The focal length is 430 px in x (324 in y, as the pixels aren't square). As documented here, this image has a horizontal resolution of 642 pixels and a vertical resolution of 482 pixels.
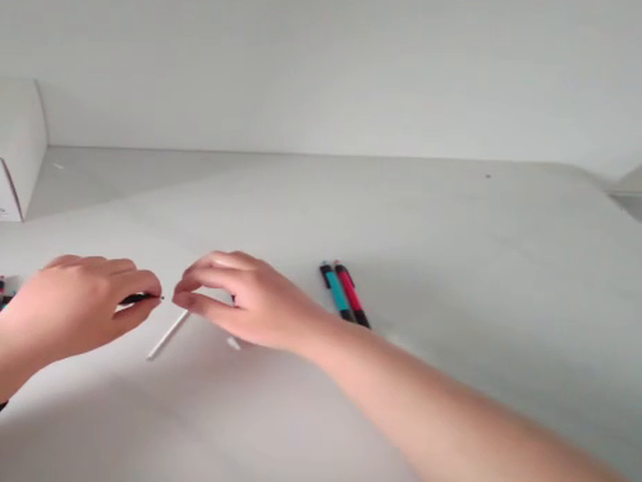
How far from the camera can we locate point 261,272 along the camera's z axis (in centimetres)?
36.7

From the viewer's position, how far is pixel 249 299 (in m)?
0.352

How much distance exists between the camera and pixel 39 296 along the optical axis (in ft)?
0.869

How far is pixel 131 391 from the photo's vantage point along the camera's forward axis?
1.123 feet

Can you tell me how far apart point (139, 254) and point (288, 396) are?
263 mm

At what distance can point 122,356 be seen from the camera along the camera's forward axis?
0.369 metres

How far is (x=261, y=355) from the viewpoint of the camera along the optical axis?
41.7cm

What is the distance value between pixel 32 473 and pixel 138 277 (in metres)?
0.230

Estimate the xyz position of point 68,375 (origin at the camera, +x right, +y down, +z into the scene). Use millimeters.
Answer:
(-218, 163, 337)

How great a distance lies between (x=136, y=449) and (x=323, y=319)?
209 millimetres

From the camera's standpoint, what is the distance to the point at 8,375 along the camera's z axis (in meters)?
0.226

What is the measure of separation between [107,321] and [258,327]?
122mm

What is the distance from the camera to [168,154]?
0.649 metres

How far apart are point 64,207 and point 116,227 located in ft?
0.276

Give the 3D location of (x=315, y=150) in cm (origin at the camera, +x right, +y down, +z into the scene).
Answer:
(-1.4, -18.3, 74.5)

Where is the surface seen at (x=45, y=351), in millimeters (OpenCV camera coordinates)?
(-177, 98, 244)

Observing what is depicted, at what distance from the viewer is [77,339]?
10.33 inches
